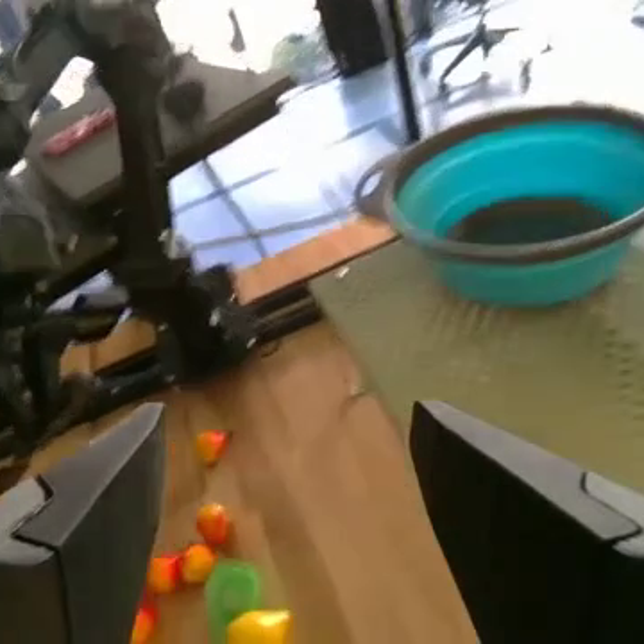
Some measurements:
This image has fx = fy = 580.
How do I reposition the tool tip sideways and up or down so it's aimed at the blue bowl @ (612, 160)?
27.0 centimeters right and 1.8 centimeters up should do it.
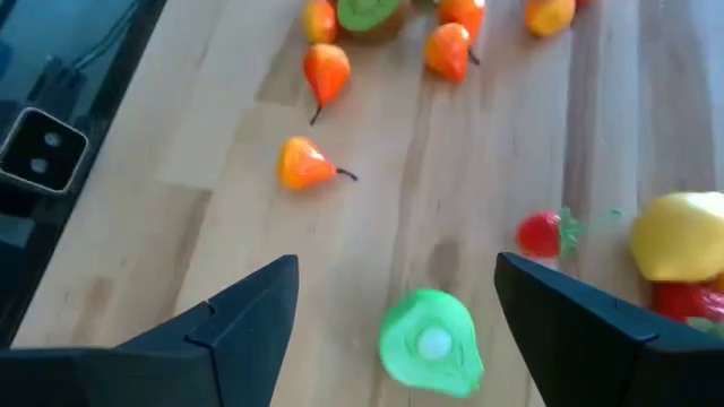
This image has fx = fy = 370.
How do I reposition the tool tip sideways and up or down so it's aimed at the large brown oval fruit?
1.0 centimeters left and 8.5 centimeters up should do it.
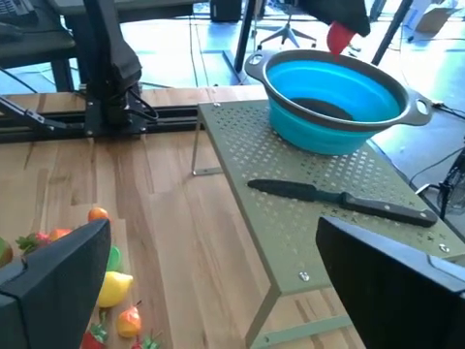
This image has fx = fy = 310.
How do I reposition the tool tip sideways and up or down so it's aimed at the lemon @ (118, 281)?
10.4 centimeters left and 21.7 centimeters down should do it.
